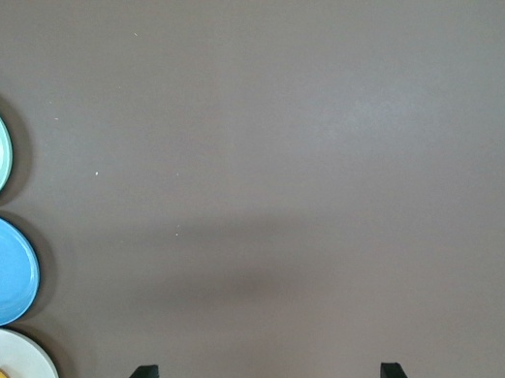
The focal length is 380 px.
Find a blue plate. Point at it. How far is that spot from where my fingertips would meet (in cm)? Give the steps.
Where the fingertips would meet: at (270, 370), depth: about 16.4 cm
Blue plate: at (9, 257), depth: about 61.3 cm
Ahead = object depth - fingertip depth = 61.3 - 16.4 = 44.9 cm
Right of the fingertips: about -46.1 cm
Down from the fingertips: about -2.1 cm
Distance = sqrt(ahead^2 + right^2 + down^2) = sqrt(44.9^2 + (-46.1)^2 + (-2.1)^2) = 64.4 cm
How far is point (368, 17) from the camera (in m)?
0.538
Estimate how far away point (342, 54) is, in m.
0.549
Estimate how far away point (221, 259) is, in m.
0.614
